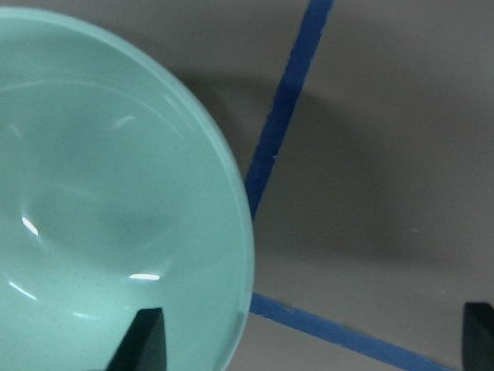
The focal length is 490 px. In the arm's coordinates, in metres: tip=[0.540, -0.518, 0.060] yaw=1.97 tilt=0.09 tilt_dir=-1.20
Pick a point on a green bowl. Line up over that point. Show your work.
Green bowl: at (91, 207)
Going straight down, the gripper lands at: (313, 257)
Gap right in the image: about -0.094 m
Gap up in the image: about 0.026 m
Image right, in the arm's axes = (cos(yaw), sin(yaw)) = (cos(1.97), sin(1.97)) = (-0.389, 0.921)
Image up, in the arm's axes = (-sin(yaw), cos(yaw)) = (-0.921, -0.389)
Move = gap right * image right + gap up * image up = -0.094 * (-0.389, 0.921) + 0.026 * (-0.921, -0.389) = (0.013, -0.097) m
New position = tip + move = (0.540, -0.518) + (0.013, -0.097) = (0.553, -0.615) m
Length of the move = sqrt(0.013^2 + (-0.097)^2) = 0.098 m
Lined up to begin with (within 0.02 m)? 0.098 >= 0.02, so no
